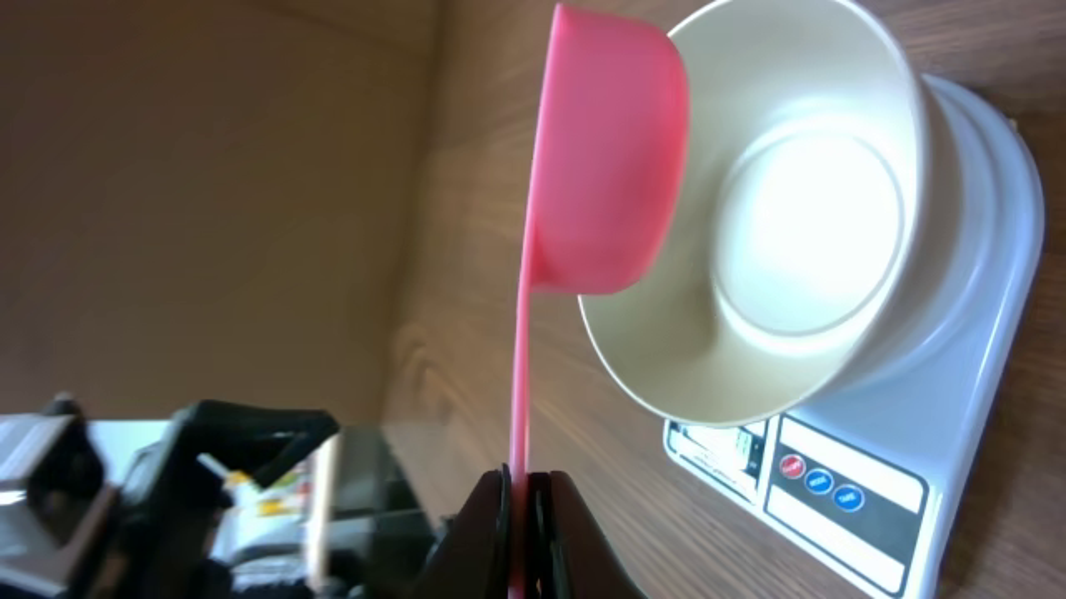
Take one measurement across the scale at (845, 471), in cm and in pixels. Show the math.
Actual span ≈ 18.3 cm
Opposite edges: (782, 533), (1037, 177)
Span in the image = √((1037 - 782)² + (533 - 177)²) = 438 px
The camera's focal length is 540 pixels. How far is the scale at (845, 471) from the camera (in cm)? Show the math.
Depth = focal length × actual span / span in the image = 540 × 18.3 / 438 = 22.6 cm
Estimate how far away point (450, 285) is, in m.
0.741
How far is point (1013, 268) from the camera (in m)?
0.188
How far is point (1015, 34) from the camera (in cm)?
20.9
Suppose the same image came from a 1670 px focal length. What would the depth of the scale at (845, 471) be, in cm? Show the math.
Depth = focal length × actual span / span in the image = 1670 × 18.3 / 438 = 69.8 cm
